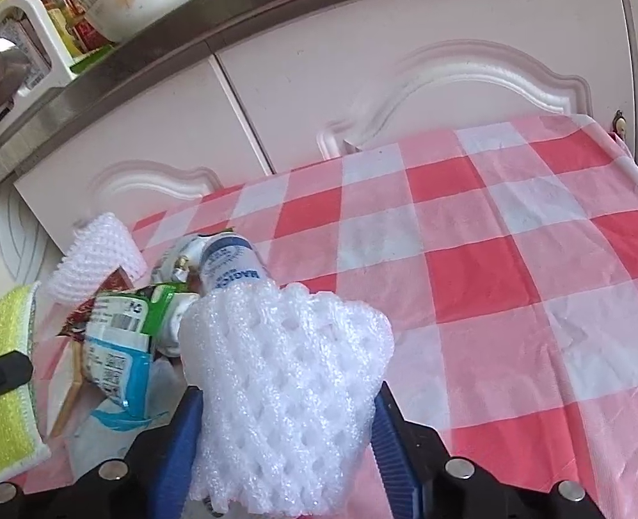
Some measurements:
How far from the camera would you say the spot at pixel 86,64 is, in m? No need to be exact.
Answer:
0.35 m
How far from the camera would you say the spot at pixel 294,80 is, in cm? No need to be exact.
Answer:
35 cm
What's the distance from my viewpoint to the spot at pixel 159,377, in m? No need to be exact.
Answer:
0.21 m
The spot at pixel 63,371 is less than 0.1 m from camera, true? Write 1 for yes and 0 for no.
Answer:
0
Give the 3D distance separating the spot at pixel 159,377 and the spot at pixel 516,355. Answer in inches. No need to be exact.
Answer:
8 in
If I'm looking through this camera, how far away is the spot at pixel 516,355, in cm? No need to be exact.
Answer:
16 cm
